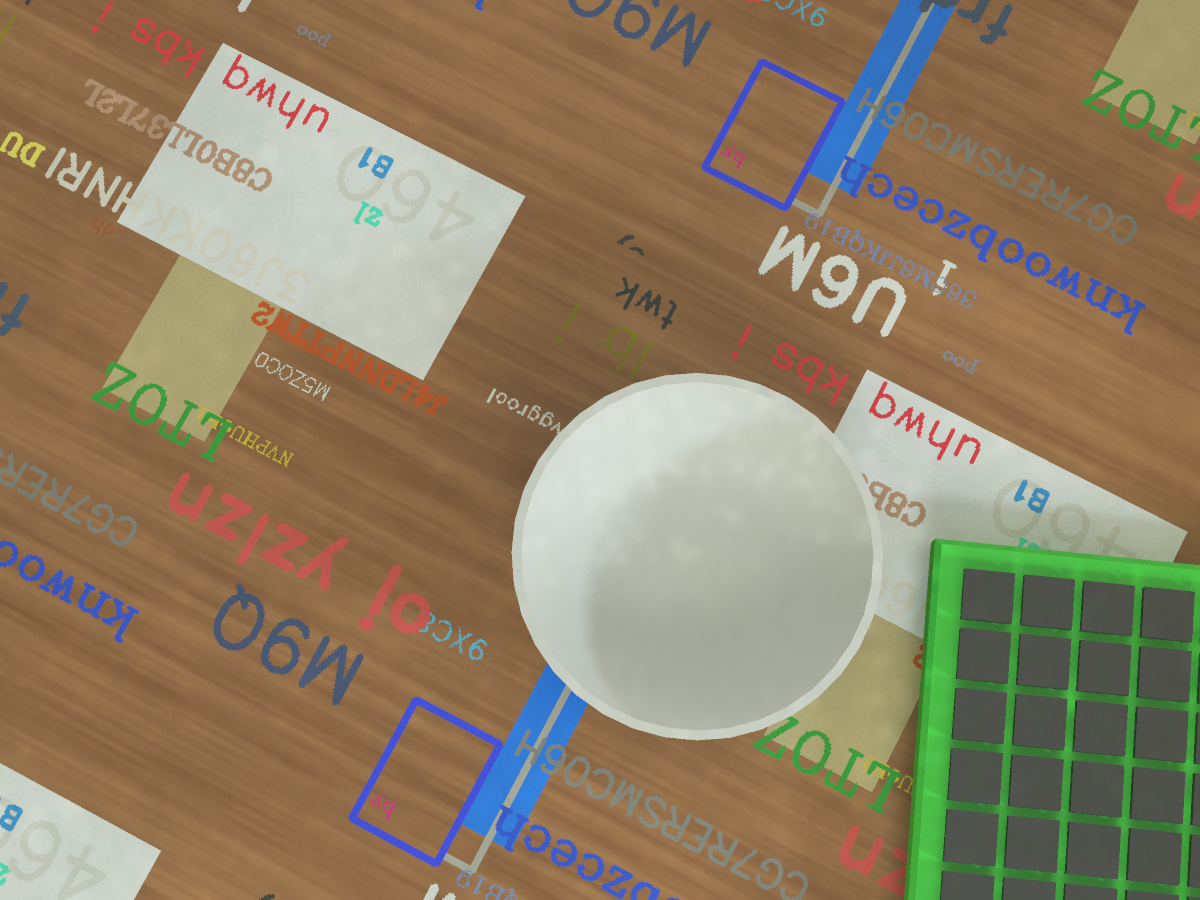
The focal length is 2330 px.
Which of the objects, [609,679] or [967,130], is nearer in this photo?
[609,679]

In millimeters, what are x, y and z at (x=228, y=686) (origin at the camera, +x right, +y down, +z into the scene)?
(-119, 76, 749)

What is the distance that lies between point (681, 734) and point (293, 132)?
0.244 metres

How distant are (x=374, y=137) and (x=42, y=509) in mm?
166

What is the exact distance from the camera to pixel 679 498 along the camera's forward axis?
75.8 cm

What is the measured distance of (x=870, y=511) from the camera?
0.730 m

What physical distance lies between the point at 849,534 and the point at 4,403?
28.0cm

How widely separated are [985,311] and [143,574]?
29.0 cm

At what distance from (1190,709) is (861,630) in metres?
0.109

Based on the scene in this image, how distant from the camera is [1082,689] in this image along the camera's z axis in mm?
733

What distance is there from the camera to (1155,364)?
2.531 ft

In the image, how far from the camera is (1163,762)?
731 millimetres

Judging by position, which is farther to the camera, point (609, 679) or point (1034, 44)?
point (1034, 44)

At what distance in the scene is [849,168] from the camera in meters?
0.785

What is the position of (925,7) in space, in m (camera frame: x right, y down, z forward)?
(0.111, -0.151, 0.796)

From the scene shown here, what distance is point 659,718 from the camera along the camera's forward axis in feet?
2.368

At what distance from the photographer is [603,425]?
742mm

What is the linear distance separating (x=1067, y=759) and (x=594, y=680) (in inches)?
5.92

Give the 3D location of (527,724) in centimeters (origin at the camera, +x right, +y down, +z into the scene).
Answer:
(-2.3, 8.8, 74.7)

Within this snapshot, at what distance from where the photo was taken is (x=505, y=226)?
780mm
